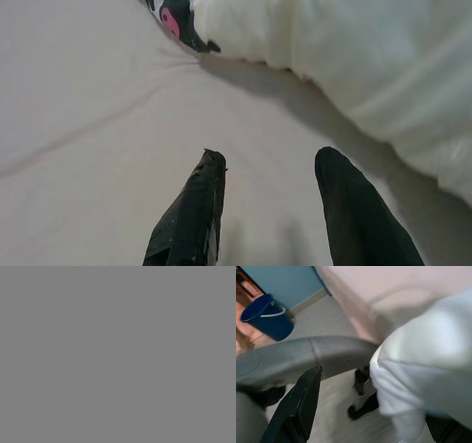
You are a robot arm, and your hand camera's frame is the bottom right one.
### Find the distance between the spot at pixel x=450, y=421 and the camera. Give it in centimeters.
6.7

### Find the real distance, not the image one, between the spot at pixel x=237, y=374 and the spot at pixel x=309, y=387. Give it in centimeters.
24.2

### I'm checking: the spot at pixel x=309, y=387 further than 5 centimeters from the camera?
Yes

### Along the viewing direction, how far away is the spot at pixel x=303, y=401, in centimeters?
7.4

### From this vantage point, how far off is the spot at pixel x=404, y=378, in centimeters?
8.5

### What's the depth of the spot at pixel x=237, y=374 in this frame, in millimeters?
252

